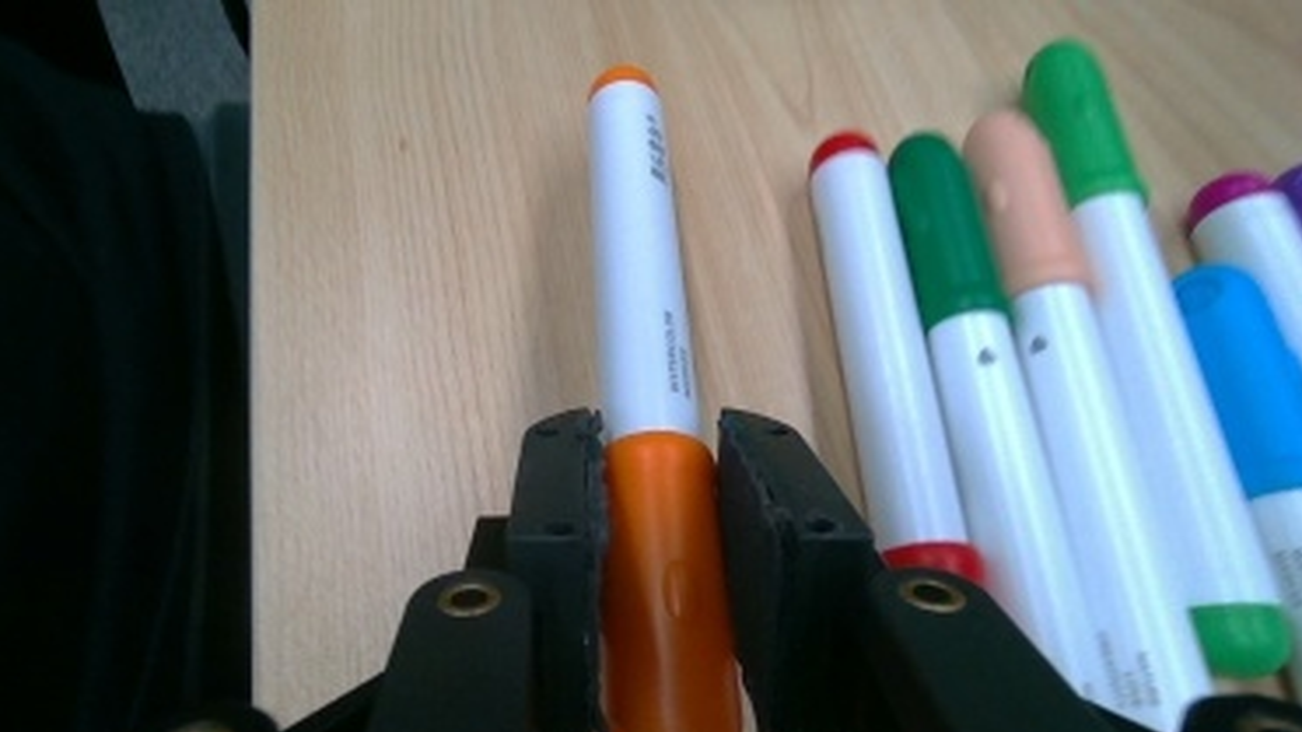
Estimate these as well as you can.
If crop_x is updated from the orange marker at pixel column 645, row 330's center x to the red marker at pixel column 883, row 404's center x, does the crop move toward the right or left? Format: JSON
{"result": "right"}
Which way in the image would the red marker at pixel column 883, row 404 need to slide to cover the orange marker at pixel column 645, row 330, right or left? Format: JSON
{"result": "left"}
